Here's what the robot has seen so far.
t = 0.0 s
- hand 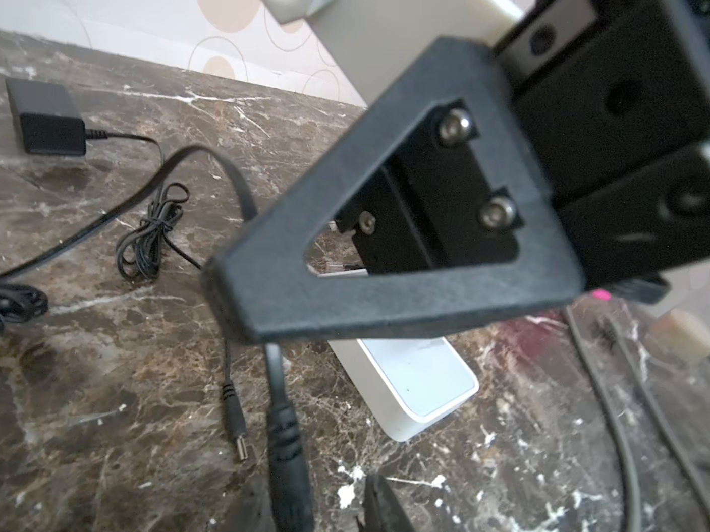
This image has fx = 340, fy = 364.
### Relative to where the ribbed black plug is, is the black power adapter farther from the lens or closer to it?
farther

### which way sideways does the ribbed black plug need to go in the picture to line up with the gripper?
right

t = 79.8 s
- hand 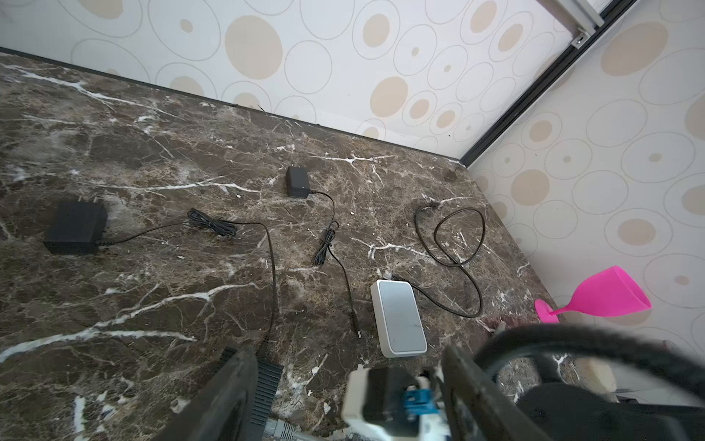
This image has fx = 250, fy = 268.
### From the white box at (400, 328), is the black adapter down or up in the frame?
up

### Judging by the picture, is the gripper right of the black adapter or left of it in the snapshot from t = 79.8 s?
right

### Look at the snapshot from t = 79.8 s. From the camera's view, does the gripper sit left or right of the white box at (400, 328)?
left

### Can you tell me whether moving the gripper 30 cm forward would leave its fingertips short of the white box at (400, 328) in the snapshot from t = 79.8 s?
nope

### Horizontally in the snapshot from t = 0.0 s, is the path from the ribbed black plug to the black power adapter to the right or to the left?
left

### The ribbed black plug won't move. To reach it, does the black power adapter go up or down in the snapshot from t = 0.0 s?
down

